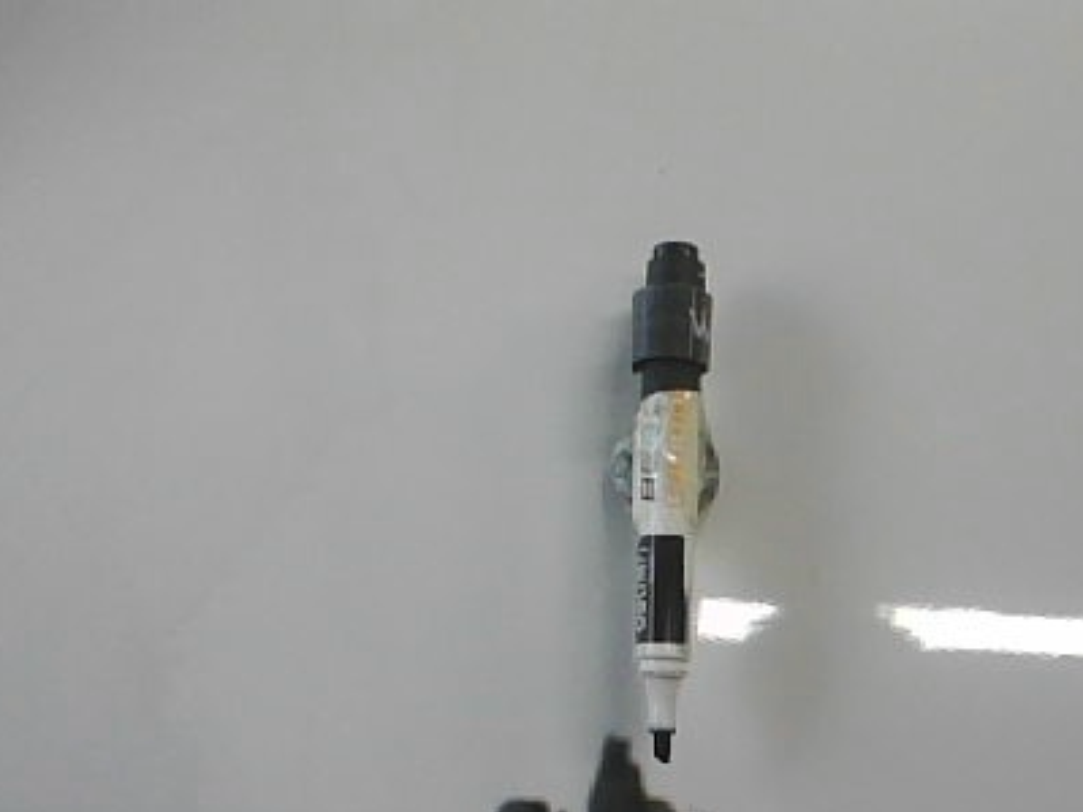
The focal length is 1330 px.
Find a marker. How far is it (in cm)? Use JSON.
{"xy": [671, 310], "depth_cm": 35.0}
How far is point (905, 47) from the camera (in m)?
0.383
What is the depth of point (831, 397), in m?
0.372
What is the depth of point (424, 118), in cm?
38.3
